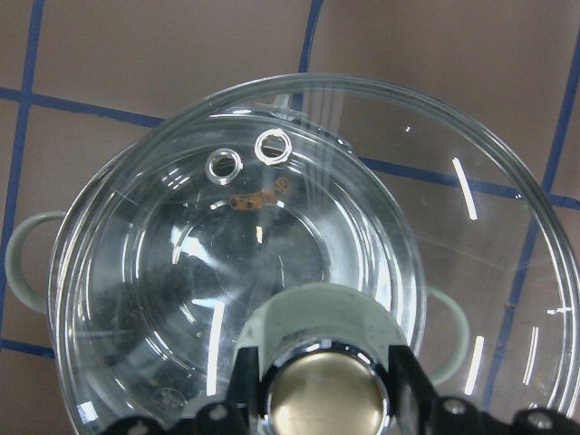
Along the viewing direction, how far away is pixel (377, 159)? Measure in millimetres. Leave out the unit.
386
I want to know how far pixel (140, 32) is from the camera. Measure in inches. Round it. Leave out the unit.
15
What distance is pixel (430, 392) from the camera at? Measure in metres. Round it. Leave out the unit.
0.12
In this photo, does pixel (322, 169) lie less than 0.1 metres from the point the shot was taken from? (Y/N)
N
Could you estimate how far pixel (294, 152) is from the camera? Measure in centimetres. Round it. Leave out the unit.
24
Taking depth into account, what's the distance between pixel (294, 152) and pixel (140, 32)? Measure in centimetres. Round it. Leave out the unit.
23
